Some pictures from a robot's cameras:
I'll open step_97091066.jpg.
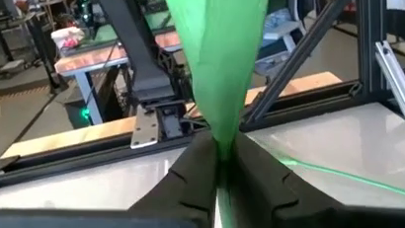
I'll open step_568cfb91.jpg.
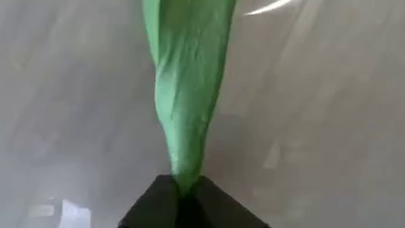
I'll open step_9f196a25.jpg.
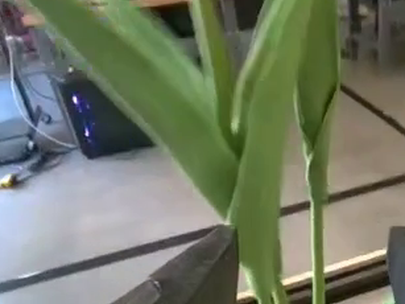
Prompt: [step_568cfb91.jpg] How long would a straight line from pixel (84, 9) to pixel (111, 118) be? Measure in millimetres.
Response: ~30 millimeters

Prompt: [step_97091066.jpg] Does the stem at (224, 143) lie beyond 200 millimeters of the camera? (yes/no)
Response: no

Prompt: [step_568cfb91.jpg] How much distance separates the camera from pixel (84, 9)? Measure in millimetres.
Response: ~102 millimeters

